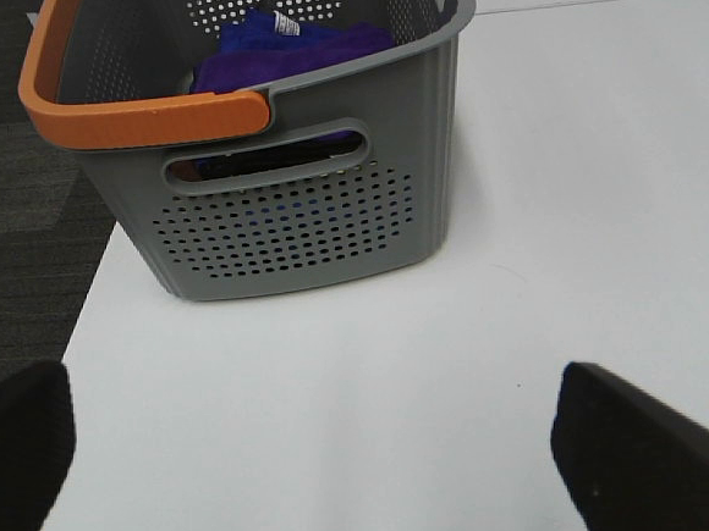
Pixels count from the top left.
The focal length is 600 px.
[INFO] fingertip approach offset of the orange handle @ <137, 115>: 22.3 cm.
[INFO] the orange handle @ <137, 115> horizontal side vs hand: Left.
